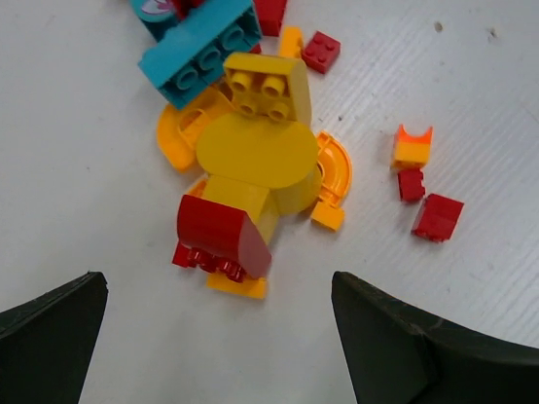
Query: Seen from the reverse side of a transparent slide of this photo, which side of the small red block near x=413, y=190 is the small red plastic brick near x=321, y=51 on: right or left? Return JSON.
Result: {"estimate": "right"}
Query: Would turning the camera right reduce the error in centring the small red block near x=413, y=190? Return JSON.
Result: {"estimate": "yes"}
